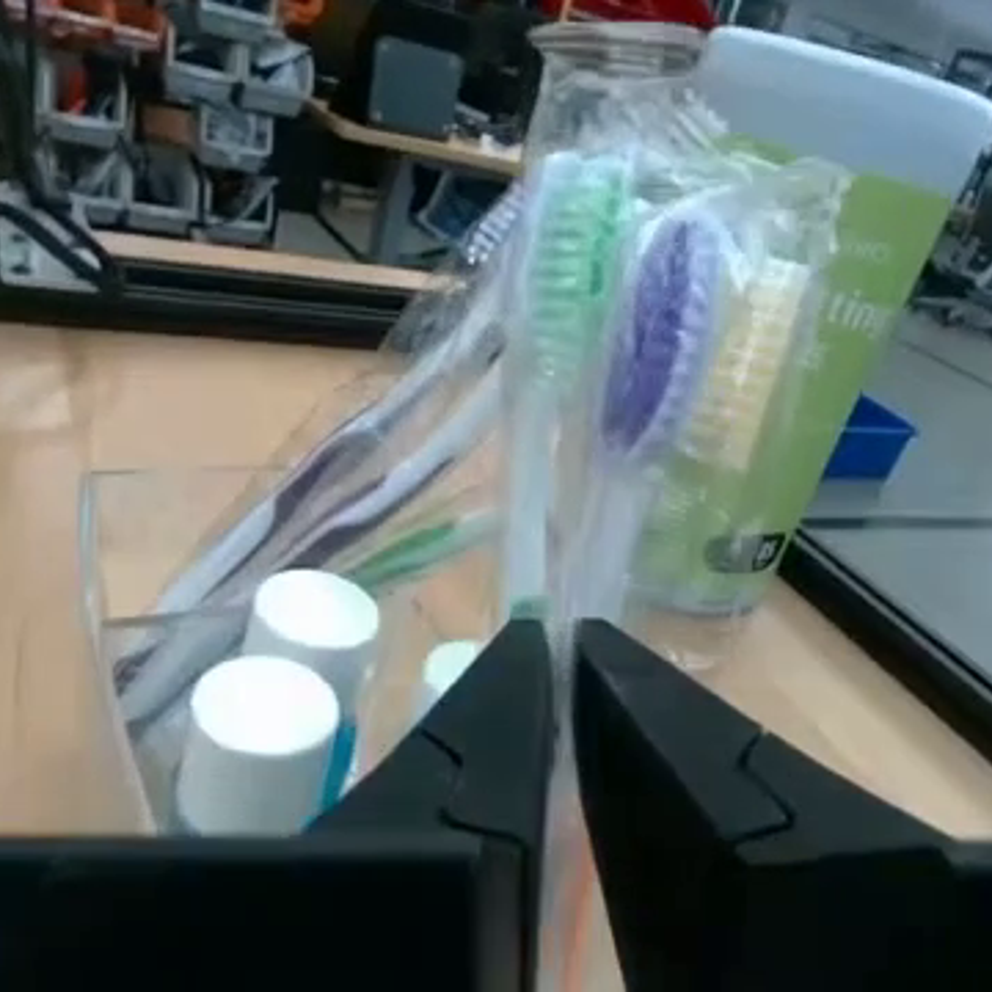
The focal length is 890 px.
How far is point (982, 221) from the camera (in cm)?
504.2
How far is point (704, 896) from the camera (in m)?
0.06
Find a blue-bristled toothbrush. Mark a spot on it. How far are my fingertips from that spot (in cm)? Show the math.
Where the fingertips would meet: pixel (556, 652), depth ~ 10.9 cm
Blue-bristled toothbrush: pixel (665, 329), depth ~ 11.3 cm
Forward = object depth - fingertip depth = 11.3 - 10.9 = 0.4 cm
Right of the fingertips ~ 1.4 cm
Down from the fingertips ~ -4.0 cm
Total distance = sqrt(forward**2 + right**2 + down**2) = sqrt(0.4**2 + 1.4**2 + (-4.0)**2) = 4.3 cm
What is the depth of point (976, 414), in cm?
419.0
